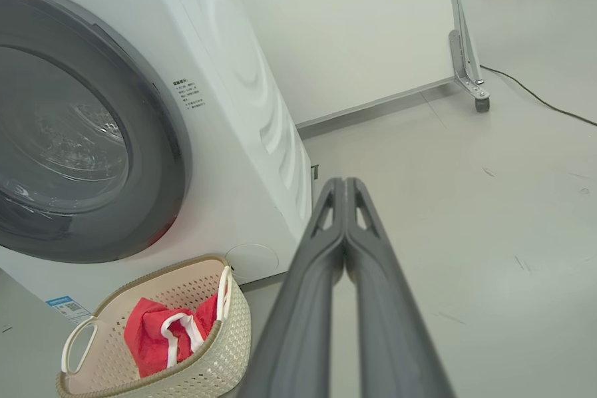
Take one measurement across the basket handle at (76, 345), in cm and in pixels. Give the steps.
True size ≈ 10.6 cm
Opposite edges: (63, 373), (92, 316)
Apparent size = √((92 − 63)² + (373 − 316)²) = 64 px
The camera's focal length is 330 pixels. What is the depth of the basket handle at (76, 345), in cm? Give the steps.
Distance = focal length × true size ÷ apparent size = 330 × 10.6 ÷ 64 = 54.7 cm
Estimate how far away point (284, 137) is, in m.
0.867
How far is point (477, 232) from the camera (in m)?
0.666
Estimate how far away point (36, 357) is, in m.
0.795
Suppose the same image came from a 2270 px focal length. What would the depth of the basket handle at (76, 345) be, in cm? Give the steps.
Distance = focal length × true size ÷ apparent size = 2270 × 10.6 ÷ 64 = 376.0 cm
